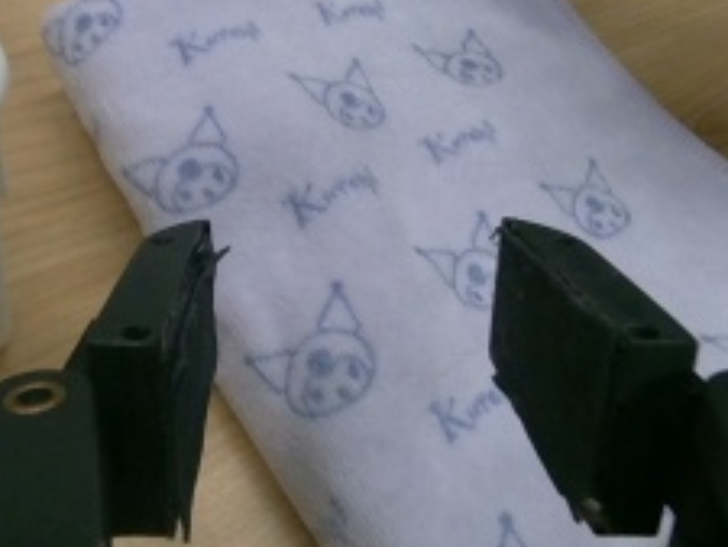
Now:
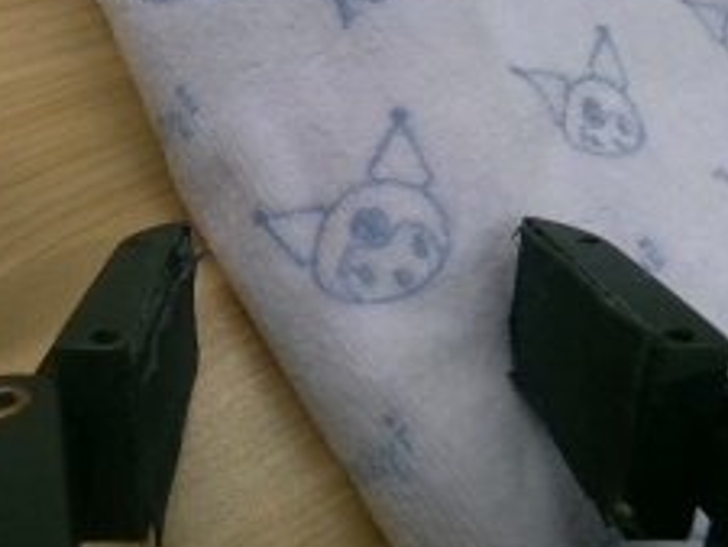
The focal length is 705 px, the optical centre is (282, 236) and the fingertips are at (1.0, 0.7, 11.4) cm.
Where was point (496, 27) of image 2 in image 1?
[405, 219]
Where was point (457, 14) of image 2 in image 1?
[377, 213]
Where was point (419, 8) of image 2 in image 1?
[350, 212]
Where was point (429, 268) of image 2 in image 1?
[361, 385]
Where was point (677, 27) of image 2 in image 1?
[537, 207]
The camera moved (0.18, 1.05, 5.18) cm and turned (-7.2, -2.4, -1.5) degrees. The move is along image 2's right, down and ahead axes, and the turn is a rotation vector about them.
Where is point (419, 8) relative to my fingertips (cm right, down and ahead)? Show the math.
In image 1: (350, 212)
Lens distortion: small
With the camera's turn undone = (350, 212) rotated by (7.2, 2.4, 1.5) degrees = (383, 124)
Shift in y = 124 - 8 = 116 px
Pixels from centre = 124 - 236 = -112 px
Depth = (focal length * move down - pixels from centre * move ahead) / shift = (705 * 1.05 - (-112) * 5.18) / 116 = (740.25 - (-580.16)) / 116 = 1320.41 / 116 = 11.4 cm
Right of the camera = (x - centre x) * depth / focal length = (419 - 282) * 11.4 / 705 = 2.2 cm
Down from the camera = (y - centre y) * depth / focal length = (8 - 236) * 11.4 / 705 = -3.7 cm
From the fingertips = (right, down, depth) - fingertips = (2.2, -3.7, 11.4) - (1.0, 0.7, 11.4) = (1.2, -4.4, 0.0) cm
Would closing now pinch that exact spot? no
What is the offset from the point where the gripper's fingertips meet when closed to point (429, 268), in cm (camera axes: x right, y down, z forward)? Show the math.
In image 1: (361, 385)
Lens distortion: small
With the camera's turn undone = (361, 385) rotated by (7.2, 2.4, 1.5) degrees = (387, 297)
Shift in x = 387 - 429 = -42 px
Pixels from centre = 387 - 282 = 105 px
Depth = (focal length * move right - pixels from centre * move ahead) / shift = (705 * 0.18 - 105 * 5.18) / (-42) = (126.9 - 543.9) / (-42) = -417 / (-42) = 9.9 cm
Right of the camera = (x - centre x) * depth / focal length = (429 - 282) * 9.9 / 705 = 2.1 cm
Down from the camera = (y - centre y) * depth / focal length = (268 - 236) * 9.9 / 705 = 0.4 cm
From the fingertips = (right, down, depth) - fingertips = (2.1, 0.4, 9.9) - (1.0, 0.7, 11.4) = (1.1, -0.3, -1.5) cm
Would closing now pinch that exact spot? yes
